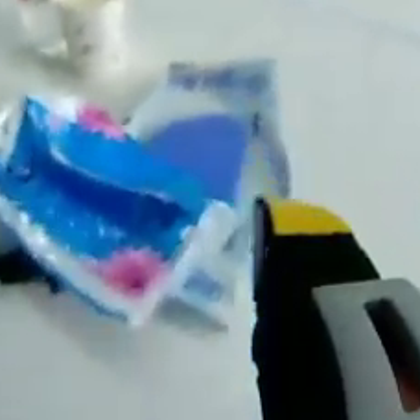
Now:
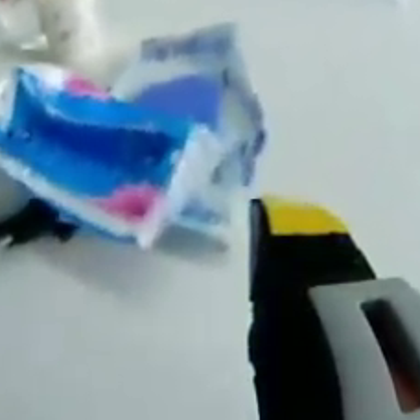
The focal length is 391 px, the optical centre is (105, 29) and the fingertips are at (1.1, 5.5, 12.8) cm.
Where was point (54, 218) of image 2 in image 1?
[46, 273]
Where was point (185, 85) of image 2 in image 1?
[210, 125]
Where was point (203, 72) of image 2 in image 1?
[232, 112]
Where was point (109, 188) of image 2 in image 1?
[109, 250]
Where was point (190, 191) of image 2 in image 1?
[197, 262]
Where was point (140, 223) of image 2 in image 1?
[138, 299]
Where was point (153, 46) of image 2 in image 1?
[182, 74]
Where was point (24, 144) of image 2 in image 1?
[23, 183]
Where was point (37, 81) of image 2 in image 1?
[46, 114]
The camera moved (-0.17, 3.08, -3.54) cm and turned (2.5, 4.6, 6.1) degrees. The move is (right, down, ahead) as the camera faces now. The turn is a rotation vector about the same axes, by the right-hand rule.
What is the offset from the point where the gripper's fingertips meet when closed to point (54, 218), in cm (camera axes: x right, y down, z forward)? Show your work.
Same point in image 1: (46, 273)
Lens distortion: too large to triangulate
Depth by eye ≈ 22.0 cm
Right of the camera ≈ -3.2 cm
Down from the camera ≈ 11.7 cm
Offset = (right, down, depth) − fingertips = (-3.2, 11.7, 22.0) − (1.1, 5.5, 12.8) = (-4.3, 6.2, 9.2) cm
Would the fingertips close on that exact spot? no
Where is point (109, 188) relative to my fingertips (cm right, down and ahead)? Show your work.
Same point in image 1: (109, 250)
Lens distortion: too large to triangulate
Depth by eye ≈ 20.5 cm
Right of the camera ≈ 0.2 cm
Down from the camera ≈ 8.9 cm
Offset = (right, down, depth) − fingertips = (0.2, 8.9, 20.5) − (1.1, 5.5, 12.8) = (-0.9, 3.4, 7.7) cm
Would the fingertips close on that exact spot? no
